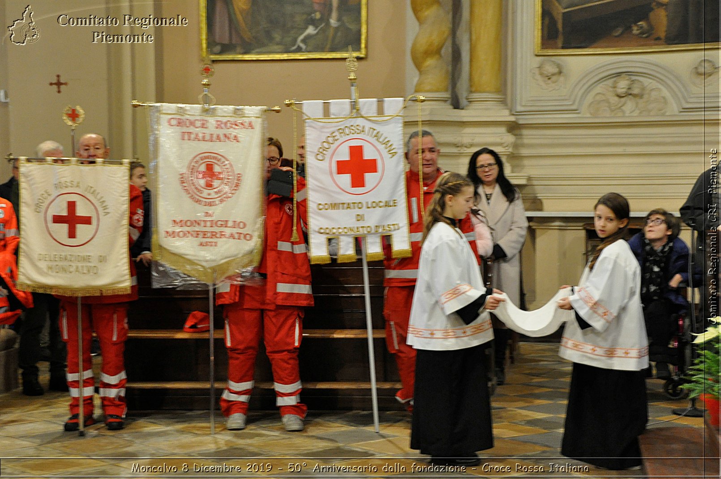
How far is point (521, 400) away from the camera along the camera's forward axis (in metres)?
5.56

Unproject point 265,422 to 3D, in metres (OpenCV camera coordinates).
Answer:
(-0.62, 1.19, 5.07)

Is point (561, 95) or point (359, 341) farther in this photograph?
point (561, 95)

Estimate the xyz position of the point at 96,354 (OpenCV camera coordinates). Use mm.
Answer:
(-2487, 1082, 7359)

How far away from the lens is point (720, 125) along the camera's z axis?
4.66 m

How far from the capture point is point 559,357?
7.25m

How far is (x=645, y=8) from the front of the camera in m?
8.16

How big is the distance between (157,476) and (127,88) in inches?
223

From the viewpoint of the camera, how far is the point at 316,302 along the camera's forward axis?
18.0ft

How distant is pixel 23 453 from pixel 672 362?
4230 millimetres

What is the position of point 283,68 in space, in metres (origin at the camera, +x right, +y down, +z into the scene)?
(-0.87, -1.94, 8.83)

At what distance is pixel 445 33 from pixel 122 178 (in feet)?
15.0

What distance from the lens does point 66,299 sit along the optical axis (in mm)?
4953

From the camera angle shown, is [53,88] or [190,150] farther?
[53,88]

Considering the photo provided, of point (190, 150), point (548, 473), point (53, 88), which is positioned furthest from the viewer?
point (53, 88)

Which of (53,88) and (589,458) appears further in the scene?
(53,88)

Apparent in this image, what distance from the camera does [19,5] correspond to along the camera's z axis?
7973mm

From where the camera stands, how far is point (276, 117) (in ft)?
28.7

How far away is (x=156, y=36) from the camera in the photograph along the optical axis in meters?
8.93

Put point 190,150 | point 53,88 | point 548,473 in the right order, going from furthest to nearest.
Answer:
point 53,88
point 190,150
point 548,473

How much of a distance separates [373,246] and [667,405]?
2.38 m

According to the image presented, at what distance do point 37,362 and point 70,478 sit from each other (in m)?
2.38

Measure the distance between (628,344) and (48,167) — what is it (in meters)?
3.50
